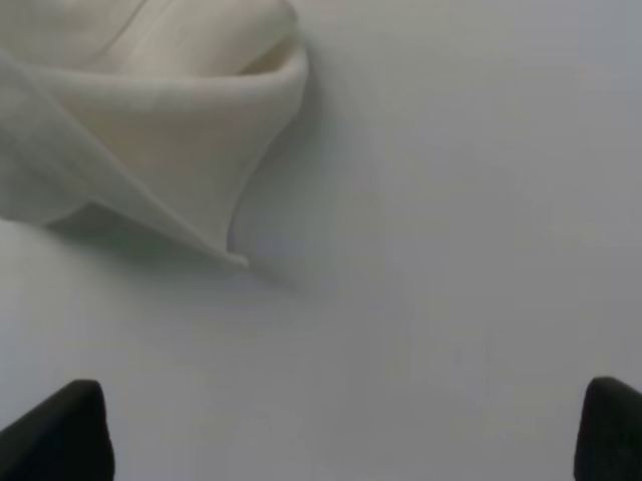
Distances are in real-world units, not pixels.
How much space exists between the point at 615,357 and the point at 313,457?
19.1 cm

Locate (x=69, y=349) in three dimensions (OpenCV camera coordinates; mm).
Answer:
(-135, 57, 329)

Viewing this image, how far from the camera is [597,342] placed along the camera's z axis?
1.215 ft

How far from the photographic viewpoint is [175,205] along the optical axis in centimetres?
31.3

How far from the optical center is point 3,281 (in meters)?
0.32

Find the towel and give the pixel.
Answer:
(150, 130)

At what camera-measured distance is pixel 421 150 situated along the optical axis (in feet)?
1.16

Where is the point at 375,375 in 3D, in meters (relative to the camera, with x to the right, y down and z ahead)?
(0.030, 0.076, 0.351)

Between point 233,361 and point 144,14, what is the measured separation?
192 mm

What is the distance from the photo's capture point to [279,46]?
1.115 feet

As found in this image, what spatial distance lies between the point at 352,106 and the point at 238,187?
0.261 feet

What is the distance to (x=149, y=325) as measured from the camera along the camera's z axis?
0.33 meters

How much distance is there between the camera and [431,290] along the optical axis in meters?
0.35

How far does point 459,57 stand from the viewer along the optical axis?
1.164 ft

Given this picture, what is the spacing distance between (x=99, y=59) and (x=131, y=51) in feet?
0.06
